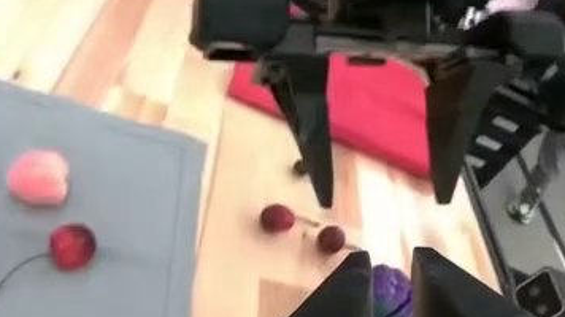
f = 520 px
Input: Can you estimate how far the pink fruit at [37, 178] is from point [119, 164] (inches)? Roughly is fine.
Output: 3 inches
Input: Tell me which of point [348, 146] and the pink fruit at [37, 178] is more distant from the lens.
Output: Point [348, 146]
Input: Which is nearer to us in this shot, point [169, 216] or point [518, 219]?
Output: Point [169, 216]
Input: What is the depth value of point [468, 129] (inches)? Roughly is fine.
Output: 11 inches
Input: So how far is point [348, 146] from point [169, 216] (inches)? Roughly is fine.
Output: 9 inches
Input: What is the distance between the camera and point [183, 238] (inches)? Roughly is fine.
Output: 13 inches
